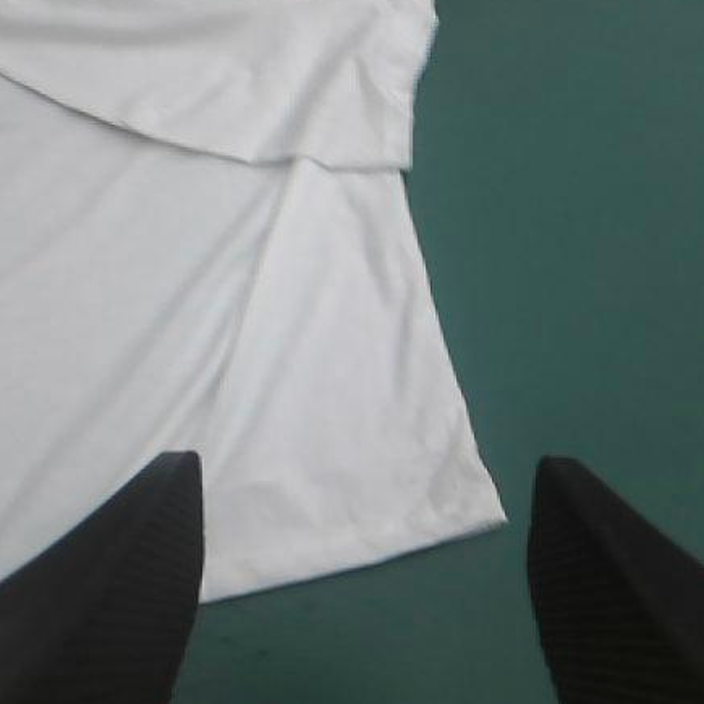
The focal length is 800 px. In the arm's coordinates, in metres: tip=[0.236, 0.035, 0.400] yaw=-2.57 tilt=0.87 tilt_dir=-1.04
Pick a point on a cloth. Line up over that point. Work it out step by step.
Cloth: pixel (128, 241)
Spot straight below the gripper: (320, 671)
Gap right in the image ≈ -0.130 m
Gap up in the image ≈ 0.241 m
Image right, in the arm's axes = (cos(yaw), sin(yaw)) = (cos(-2.57), sin(-2.57)) = (-0.841, -0.541)
Image up, in the arm's axes = (-sin(yaw), cos(yaw)) = (0.541, -0.841)
Move = gap right · image right + gap up · image up = -0.130 · (-0.841, -0.541) + 0.241 · (0.541, -0.841) = (0.240, -0.132) m
New position = tip + move = (0.236, 0.035) + (0.240, -0.132) = (0.476, -0.097) m
Length of the move = √(0.240² + (-0.132)²) = 0.274 m
Lined up before the move (within 0.02 m)? 0.274 ≥ 0.02, so no
